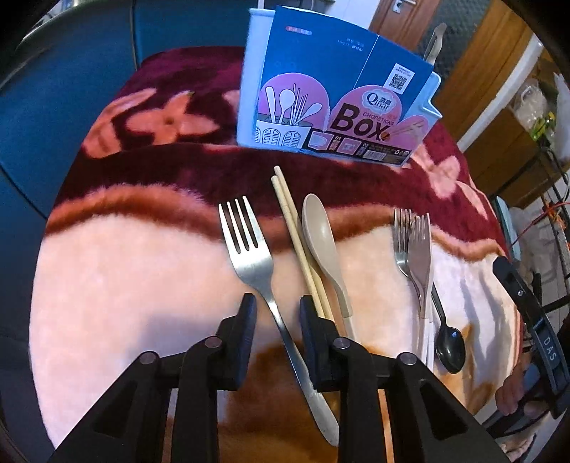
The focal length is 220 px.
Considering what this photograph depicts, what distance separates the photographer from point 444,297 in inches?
5.80

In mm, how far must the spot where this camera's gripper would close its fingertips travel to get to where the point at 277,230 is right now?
45

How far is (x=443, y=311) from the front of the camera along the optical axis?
134mm

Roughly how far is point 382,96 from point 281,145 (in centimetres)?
9.4

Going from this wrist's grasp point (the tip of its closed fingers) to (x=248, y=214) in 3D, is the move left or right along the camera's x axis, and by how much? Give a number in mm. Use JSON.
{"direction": "left", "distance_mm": 20}

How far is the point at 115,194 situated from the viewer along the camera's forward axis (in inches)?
5.13

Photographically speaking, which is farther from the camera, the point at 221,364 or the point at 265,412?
the point at 265,412

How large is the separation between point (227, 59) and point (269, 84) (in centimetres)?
24.3

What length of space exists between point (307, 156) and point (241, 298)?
0.128 metres

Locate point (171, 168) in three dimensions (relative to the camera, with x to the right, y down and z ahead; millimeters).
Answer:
(-83, -57, 147)

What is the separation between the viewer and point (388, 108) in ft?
0.443

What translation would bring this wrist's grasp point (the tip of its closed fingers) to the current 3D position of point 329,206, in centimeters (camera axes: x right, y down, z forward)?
(3.6, -6.3, 2.7)

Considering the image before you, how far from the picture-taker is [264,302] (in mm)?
124

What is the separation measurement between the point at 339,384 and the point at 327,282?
0.249 ft

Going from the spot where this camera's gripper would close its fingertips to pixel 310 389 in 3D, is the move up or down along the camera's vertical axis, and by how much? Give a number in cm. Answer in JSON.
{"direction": "down", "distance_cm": 4.9}

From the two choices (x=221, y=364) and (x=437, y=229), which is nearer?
(x=221, y=364)

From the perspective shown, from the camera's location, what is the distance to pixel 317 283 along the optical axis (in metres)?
0.129

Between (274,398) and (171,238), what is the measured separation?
0.376 ft

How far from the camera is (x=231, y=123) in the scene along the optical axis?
19.0 centimetres

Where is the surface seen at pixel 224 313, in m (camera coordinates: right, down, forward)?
(-0.031, 0.039, 0.117)

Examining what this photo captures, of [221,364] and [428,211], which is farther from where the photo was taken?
[428,211]

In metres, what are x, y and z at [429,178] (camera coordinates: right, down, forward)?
(0.177, -0.077, 0.209)

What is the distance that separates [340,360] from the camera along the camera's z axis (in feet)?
0.230

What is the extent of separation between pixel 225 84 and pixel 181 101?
0.213 ft

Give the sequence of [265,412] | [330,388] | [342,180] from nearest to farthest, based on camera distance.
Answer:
[330,388] < [265,412] < [342,180]

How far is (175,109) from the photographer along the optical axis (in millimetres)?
181

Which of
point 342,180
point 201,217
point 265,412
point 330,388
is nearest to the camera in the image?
point 330,388
